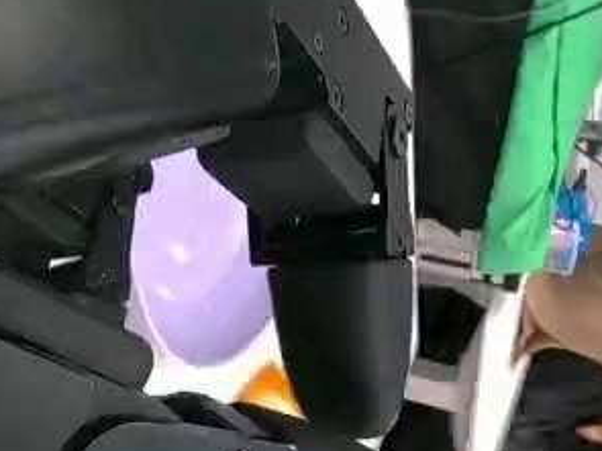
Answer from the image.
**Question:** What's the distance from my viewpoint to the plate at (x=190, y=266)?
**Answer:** 403 millimeters

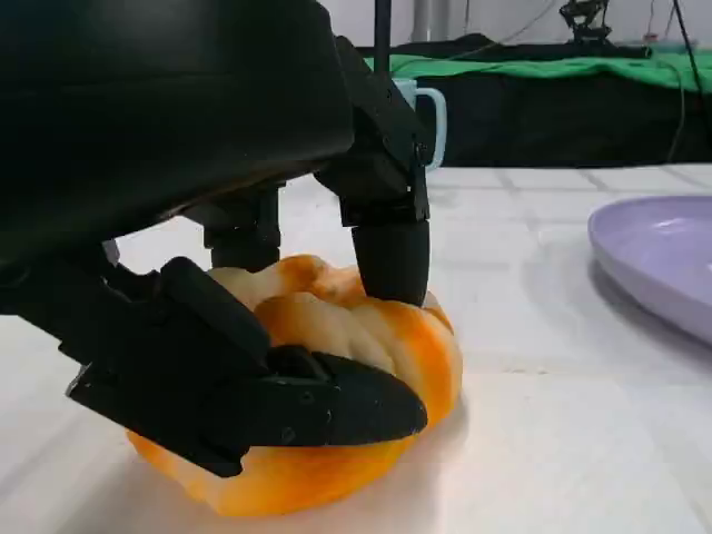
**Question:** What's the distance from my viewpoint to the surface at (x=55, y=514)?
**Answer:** 126 millimeters

